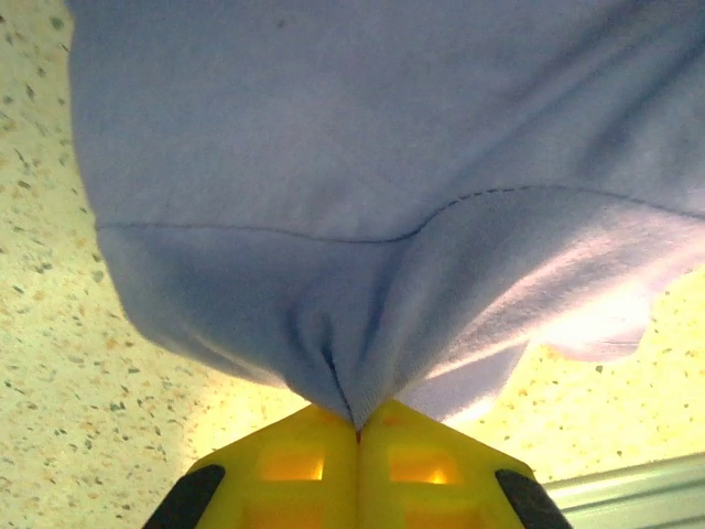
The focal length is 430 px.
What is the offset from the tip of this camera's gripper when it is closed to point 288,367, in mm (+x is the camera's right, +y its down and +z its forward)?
(-20, -4, 30)

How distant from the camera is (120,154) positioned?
117mm

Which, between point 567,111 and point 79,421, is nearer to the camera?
point 567,111

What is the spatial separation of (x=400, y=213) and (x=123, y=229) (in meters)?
0.082

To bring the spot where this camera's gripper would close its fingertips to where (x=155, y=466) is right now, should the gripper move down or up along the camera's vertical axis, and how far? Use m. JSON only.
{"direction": "down", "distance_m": 0.046}

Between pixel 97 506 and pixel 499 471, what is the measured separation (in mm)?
181

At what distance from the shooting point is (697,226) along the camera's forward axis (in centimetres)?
13.4

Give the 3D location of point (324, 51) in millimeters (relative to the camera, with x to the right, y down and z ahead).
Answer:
(-7, -55, 111)

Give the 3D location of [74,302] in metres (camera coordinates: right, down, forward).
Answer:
(-0.089, 0.012, 0.136)

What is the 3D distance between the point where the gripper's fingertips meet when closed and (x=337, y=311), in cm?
4.2

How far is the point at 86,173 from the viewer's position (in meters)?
0.119

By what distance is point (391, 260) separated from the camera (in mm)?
131

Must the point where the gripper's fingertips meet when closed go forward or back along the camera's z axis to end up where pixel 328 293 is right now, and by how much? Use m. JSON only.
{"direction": "forward", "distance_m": 0.038}

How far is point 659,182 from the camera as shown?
5.06 inches

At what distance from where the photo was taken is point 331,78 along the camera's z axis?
0.374 feet

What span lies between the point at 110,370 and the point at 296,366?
73 mm

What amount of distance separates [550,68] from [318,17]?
0.213 feet

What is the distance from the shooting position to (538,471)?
0.631 feet

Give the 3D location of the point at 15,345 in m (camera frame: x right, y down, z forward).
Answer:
(-0.111, 0.027, 0.139)

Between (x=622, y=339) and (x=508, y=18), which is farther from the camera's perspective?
(x=622, y=339)

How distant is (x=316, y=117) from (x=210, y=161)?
0.032 meters

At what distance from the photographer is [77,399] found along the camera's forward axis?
0.151m

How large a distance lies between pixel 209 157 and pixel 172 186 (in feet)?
0.046

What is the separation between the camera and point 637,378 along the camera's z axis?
17.5 centimetres

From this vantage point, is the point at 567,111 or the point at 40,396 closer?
the point at 567,111
